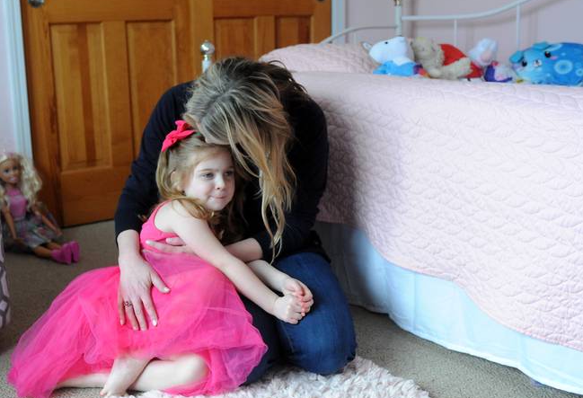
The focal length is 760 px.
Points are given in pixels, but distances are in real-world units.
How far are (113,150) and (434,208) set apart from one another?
1732 mm

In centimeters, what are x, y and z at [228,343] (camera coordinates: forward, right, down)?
(147, -12, 28)

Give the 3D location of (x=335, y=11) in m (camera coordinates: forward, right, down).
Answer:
(3.56, 0.21, -0.88)

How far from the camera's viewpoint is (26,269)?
2466 mm

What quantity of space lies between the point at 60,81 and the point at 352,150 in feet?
4.84

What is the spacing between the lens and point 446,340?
179cm

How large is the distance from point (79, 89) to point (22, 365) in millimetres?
1590

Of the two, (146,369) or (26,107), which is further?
(26,107)

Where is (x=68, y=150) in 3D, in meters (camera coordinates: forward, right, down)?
(2.97, -0.88, -0.19)

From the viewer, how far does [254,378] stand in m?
1.57

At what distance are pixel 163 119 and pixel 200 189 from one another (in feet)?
0.87

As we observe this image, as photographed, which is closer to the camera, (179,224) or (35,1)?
(179,224)

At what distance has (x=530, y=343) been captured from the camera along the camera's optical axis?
156 centimetres

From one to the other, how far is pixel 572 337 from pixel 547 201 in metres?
0.26

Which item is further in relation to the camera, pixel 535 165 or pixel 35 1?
pixel 35 1

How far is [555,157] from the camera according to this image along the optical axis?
4.70 feet

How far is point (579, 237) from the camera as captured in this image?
1394mm

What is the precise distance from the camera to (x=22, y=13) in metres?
2.77

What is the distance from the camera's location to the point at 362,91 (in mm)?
1894

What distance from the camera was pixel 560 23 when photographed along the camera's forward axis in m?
2.69

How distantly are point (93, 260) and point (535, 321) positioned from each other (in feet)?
5.19
